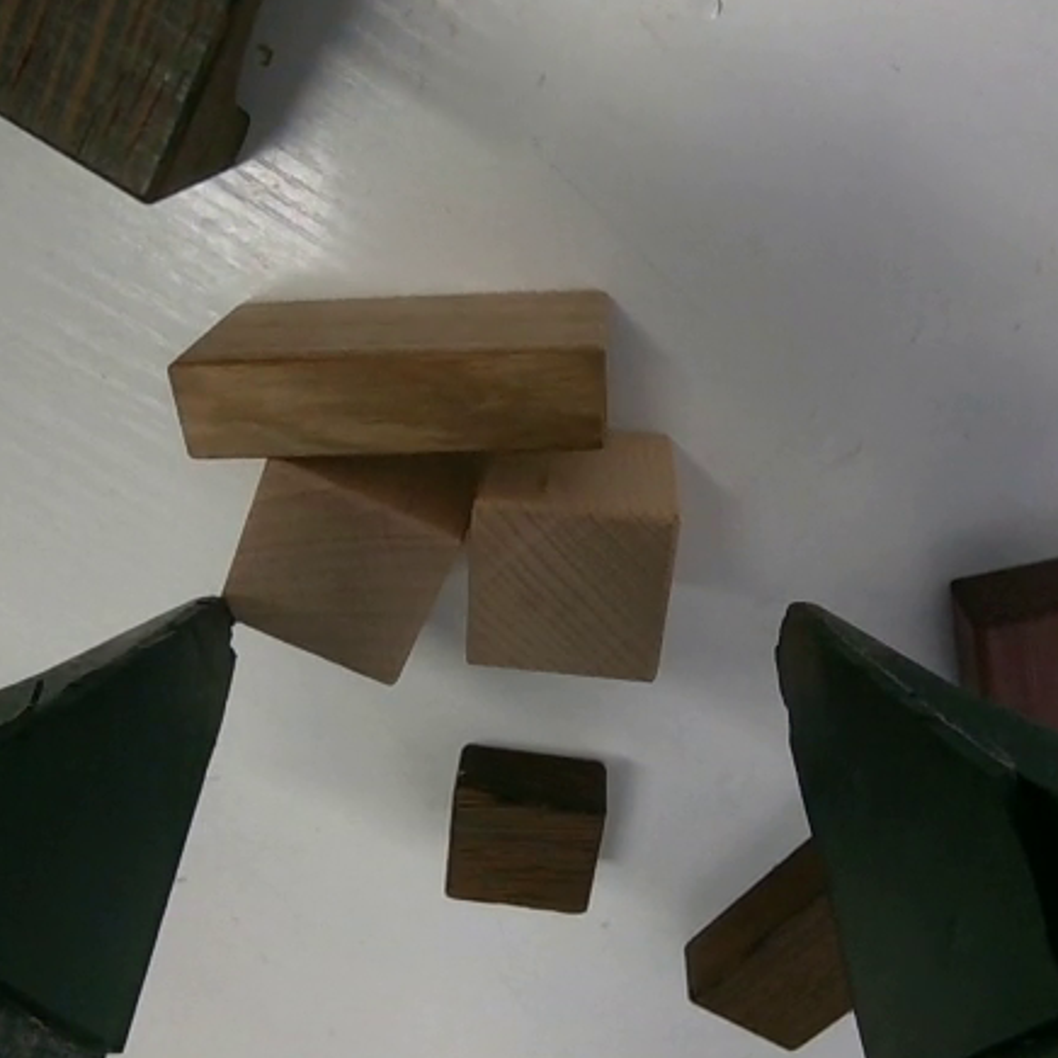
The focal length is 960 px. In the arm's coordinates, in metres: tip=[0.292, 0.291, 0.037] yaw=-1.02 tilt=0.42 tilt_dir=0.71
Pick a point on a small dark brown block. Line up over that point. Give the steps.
Small dark brown block: pixel (530, 811)
Where the gripper would land: (502, 623)
Offset right in the image ≈ 0.002 m
Offset up in the image ≈ -0.052 m
Image right, in the arm's axes = (cos(yaw), sin(yaw)) = (cos(-1.02), sin(-1.02)) = (0.523, -0.852)
Image up, in the arm's axes = (-sin(yaw), cos(yaw)) = (0.852, 0.523)
Move = offset right × image right + offset up × image up = 0.002 × (0.523, -0.852) + (-0.052) × (0.852, 0.523) = (-0.043, -0.029) m
Goal = tip + move = (0.292, 0.291) + (-0.043, -0.029) = (0.249, 0.262) m
Distance to move = √((-0.043)² + (-0.029)²) = 0.052 m
Already lined up (within 0.02 m)? 0.052 ≥ 0.02, so no
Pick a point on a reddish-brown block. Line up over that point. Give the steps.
Reddish-brown block: pixel (768, 971)
Where the gripper would land: (502, 623)
Offset right in the image ≈ 0.053 m
Offset up in the image ≈ -0.096 m
Image right, in the arm's axes = (cos(yaw), sin(yaw)) = (cos(-1.02), sin(-1.02)) = (0.523, -0.852)
Image up, in the arm's axes = (-sin(yaw), cos(yaw)) = (0.852, 0.523)
Move = offset right × image right + offset up × image up = 0.053 × (0.523, -0.852) + (-0.096) × (0.852, 0.523) = (-0.054, -0.095) m
Goal = tip + move = (0.292, 0.291) + (-0.054, -0.095) = (0.238, 0.196) m
Distance to move = √((-0.054)² + (-0.095)²) = 0.109 m
Already lined up (within 0.02 m)? 0.109 ≥ 0.02, so no
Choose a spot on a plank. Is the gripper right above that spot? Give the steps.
Plank: pixel (428, 374)
Where the gripper would land: (502, 623)
Offset right in the image ≈ -0.009 m
Offset up in the image ≈ 0.042 m
Image right, in the arm's axes = (cos(yaw), sin(yaw)) = (cos(-1.02), sin(-1.02)) = (0.523, -0.852)
Image up, in the arm's axes = (-sin(yaw), cos(yaw)) = (0.852, 0.523)
Move = offset right × image right + offset up × image up = -0.009 × (0.523, -0.852) + 0.042 × (0.852, 0.523) = (0.031, 0.030) m
Goal = tip + move = (0.292, 0.291) + (0.031, 0.030) = (0.323, 0.321) m
Distance to move = √(0.031² + 0.030²) = 0.043 m
Lined up (within 0.02 m)? 0.043 ≥ 0.02, so no
